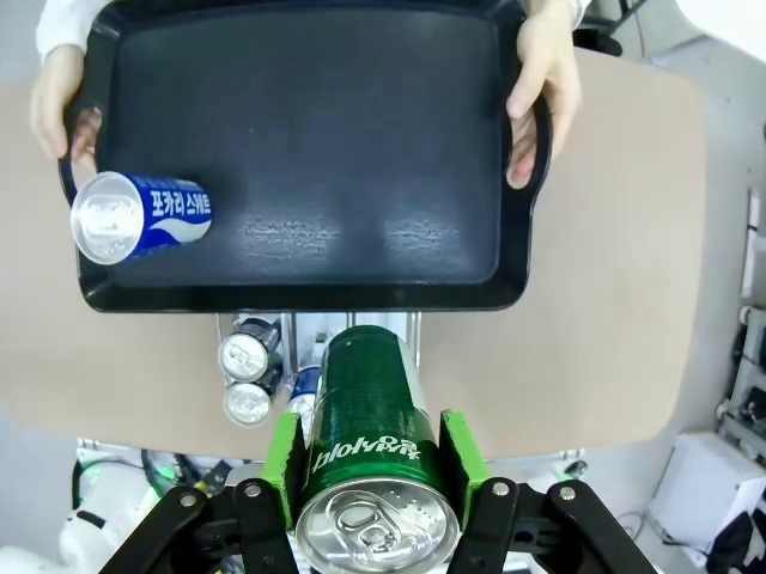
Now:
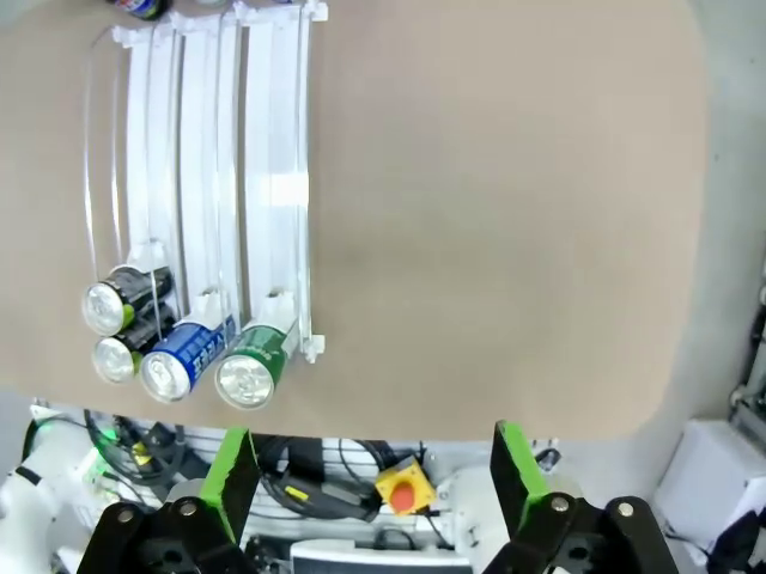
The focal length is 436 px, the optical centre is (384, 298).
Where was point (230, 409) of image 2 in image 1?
hidden
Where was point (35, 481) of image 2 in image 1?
[100, 524]
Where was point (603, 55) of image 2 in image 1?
[634, 138]
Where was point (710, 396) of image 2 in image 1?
[697, 411]
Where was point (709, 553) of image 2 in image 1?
[707, 553]
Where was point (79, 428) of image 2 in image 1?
[135, 470]
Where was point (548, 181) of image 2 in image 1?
[593, 242]
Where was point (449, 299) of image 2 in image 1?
[519, 338]
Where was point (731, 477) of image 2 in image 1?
[723, 482]
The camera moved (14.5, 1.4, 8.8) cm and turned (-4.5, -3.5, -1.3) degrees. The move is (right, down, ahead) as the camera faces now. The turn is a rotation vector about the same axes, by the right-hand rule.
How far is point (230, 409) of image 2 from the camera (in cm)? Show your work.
Match in image 1: hidden, so can't triangulate
Depth by eye ≈ 52.0 cm
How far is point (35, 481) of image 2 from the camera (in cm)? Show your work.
Match in image 1: (100, 524)
Lens distortion: too large to triangulate
Depth by eye ≈ 52.7 cm
